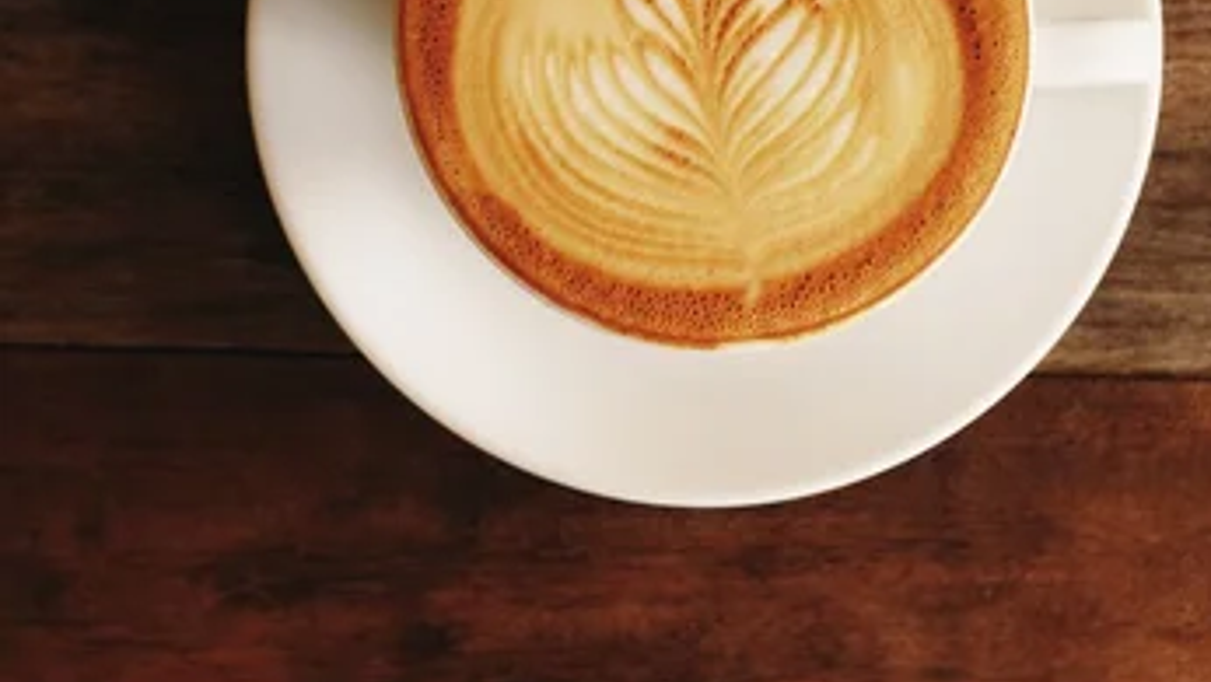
What's the distance to the white saucer @ (579, 361) from the camera position in centimeters?
Answer: 59.4 cm
How far back from the lens is the spot at (992, 470) in centimeters?
Answer: 62.9 cm
Quick check: how far is the coffee cup handle @ (1097, 54) from the white saucer @ (579, 361) in centimeters?
Answer: 10.5 cm
